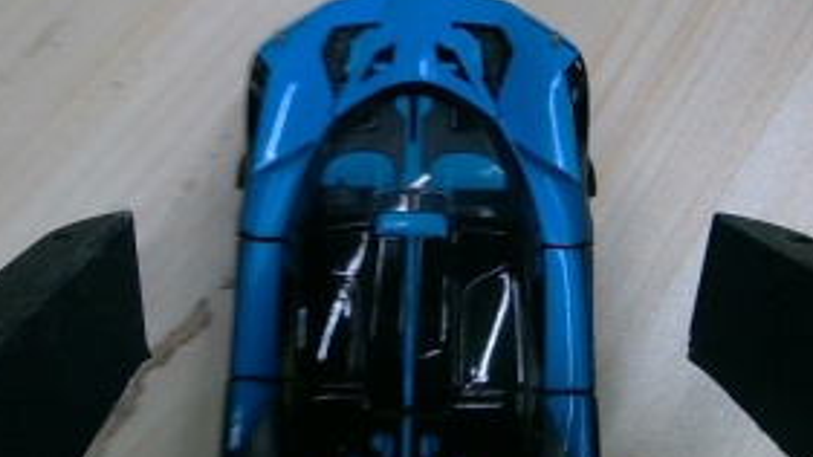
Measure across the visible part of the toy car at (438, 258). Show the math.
Actual size ≈ 5.2 cm
Edges: (238, 258), (588, 258)
Size in the image = 588 - 238 = 350 px
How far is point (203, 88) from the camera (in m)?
0.151
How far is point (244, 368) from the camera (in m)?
0.080
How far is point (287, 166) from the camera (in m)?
0.088
